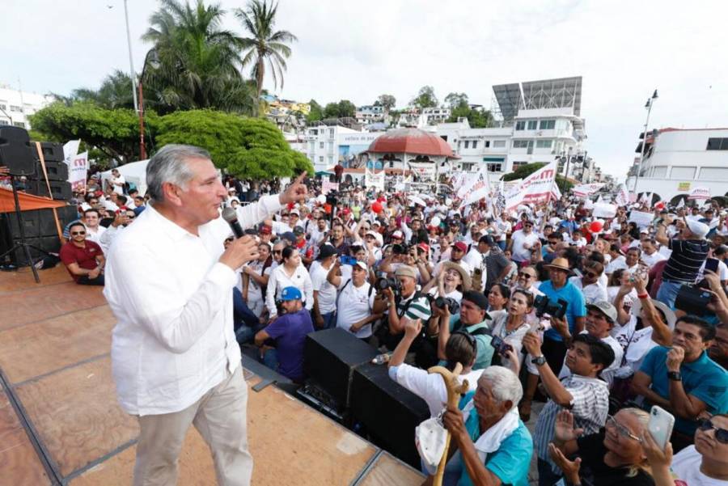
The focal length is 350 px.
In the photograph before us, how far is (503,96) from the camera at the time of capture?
54875 millimetres

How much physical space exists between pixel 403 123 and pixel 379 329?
65.6m

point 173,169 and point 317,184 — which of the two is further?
point 317,184

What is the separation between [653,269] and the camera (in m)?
5.54

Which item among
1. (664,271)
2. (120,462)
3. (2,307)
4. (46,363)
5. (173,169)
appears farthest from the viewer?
(664,271)

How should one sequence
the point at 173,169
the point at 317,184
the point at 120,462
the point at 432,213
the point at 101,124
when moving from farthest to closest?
the point at 317,184
the point at 101,124
the point at 432,213
the point at 120,462
the point at 173,169

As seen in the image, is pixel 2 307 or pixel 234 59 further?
pixel 234 59

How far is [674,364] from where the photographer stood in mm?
2479

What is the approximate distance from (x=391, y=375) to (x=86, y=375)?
2427 millimetres

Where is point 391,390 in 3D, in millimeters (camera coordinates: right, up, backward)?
(217, -1143, -2701)

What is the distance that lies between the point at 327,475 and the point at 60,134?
82.1ft

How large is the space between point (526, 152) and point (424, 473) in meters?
51.3

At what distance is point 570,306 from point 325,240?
450cm

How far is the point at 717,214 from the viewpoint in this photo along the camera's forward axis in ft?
42.6

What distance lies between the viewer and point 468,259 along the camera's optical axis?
5883 mm

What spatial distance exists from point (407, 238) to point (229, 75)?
2284cm

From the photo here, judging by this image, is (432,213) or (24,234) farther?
(432,213)

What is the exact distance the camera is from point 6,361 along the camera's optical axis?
9.43 ft

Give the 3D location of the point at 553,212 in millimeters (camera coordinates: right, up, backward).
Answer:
(9160, 1484, -16797)

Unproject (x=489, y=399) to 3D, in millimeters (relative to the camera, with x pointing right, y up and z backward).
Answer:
(699, -867, -1932)

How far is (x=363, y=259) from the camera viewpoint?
5.32 metres

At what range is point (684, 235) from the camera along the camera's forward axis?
5305 millimetres

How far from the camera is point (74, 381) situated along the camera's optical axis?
2.70 meters
